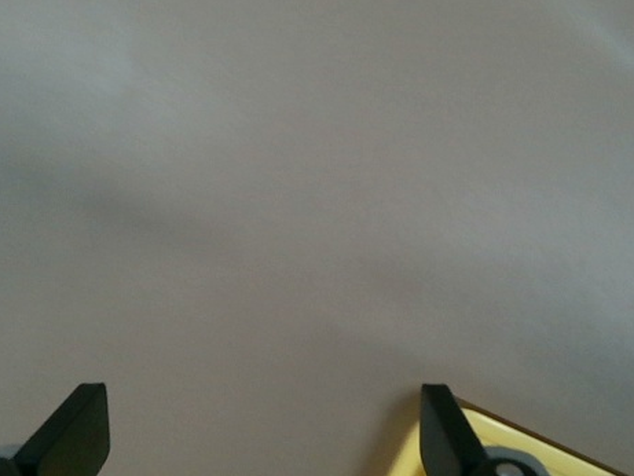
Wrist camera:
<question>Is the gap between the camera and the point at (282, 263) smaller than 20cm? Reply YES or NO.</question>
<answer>NO</answer>
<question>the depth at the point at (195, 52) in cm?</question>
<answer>37.8cm</answer>
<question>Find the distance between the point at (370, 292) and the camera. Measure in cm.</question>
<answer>39.4cm</answer>
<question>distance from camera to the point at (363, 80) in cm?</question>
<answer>37.7cm</answer>
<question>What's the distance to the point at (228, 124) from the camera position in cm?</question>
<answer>38.3cm</answer>
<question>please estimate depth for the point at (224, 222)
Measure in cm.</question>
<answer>39.1cm</answer>
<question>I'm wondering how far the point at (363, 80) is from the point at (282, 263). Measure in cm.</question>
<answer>14.4cm</answer>
